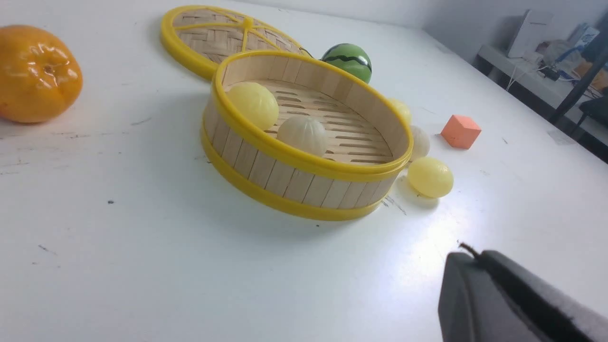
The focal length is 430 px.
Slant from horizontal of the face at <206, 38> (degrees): 18 deg
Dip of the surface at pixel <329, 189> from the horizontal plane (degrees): 87 deg
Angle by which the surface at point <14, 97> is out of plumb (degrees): 1 deg
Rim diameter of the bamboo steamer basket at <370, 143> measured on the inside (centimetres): 20.8 cm
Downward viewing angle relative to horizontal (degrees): 34 deg
